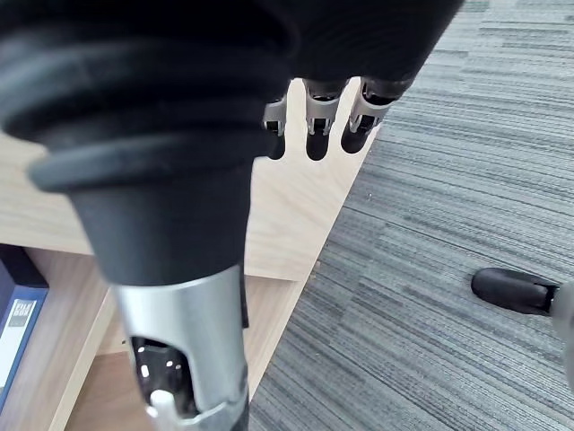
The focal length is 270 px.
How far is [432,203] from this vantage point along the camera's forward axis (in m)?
0.586

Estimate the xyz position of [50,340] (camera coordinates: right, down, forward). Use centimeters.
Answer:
(-27.4, 13.8, 32.2)

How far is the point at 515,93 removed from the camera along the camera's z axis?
553 mm

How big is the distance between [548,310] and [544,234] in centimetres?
13.7

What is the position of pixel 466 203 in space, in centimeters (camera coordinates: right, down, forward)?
(38.9, -4.6, 55.5)

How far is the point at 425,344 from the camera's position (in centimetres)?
53.1

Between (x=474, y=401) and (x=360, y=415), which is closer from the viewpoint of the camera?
(x=474, y=401)

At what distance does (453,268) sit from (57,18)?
641mm

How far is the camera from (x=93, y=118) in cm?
4.3

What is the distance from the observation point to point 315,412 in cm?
59.8

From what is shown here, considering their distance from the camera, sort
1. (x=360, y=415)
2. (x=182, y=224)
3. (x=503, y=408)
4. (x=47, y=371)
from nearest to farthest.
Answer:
(x=182, y=224)
(x=47, y=371)
(x=503, y=408)
(x=360, y=415)

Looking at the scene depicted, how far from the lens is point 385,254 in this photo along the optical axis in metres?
0.609

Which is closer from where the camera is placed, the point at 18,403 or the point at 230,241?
the point at 230,241

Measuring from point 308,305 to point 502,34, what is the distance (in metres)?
0.758

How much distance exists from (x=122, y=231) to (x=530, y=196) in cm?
68.5

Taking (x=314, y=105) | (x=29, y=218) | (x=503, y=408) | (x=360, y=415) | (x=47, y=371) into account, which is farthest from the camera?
(x=360, y=415)

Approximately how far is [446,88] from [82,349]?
82.4 centimetres

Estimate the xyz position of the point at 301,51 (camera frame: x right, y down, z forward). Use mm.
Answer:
(5, -40, 63)

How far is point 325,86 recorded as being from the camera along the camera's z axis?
122 millimetres

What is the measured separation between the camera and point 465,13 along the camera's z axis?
25.12 inches

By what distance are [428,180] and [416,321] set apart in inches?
12.06

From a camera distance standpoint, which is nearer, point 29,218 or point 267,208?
point 29,218

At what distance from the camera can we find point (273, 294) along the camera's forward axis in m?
0.644
